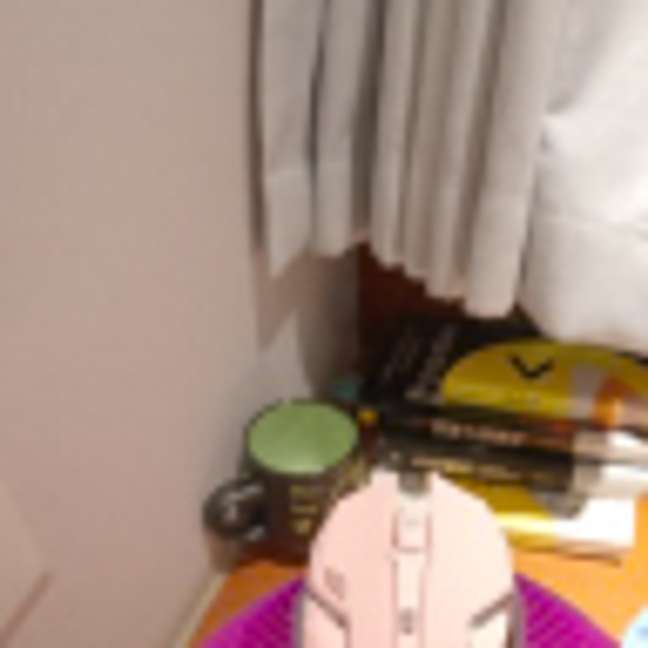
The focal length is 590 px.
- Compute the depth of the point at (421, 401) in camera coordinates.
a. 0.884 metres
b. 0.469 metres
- b. 0.469 metres
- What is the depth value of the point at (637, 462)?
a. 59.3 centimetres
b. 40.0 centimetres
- b. 40.0 centimetres
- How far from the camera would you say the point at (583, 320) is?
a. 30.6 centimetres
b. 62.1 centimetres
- a. 30.6 centimetres
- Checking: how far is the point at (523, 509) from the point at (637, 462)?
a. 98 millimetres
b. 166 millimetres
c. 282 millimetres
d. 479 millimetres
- a. 98 millimetres
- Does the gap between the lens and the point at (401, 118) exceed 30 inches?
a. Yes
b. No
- b. No
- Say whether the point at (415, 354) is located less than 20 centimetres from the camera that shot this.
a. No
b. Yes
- a. No
